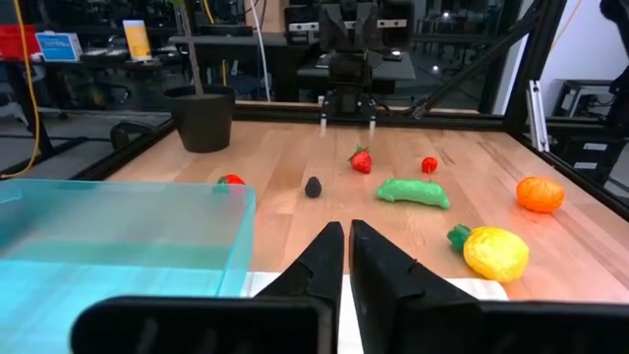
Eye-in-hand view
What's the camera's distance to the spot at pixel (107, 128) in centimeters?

approximately 319.3cm

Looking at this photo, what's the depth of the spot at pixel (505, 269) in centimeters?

approximately 28.5cm

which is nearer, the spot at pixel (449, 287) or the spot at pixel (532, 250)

the spot at pixel (449, 287)

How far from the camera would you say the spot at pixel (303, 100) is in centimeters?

approximately 108.0cm

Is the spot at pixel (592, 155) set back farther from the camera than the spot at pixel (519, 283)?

yes

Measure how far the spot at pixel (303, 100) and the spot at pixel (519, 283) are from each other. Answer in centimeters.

approximately 89.4cm

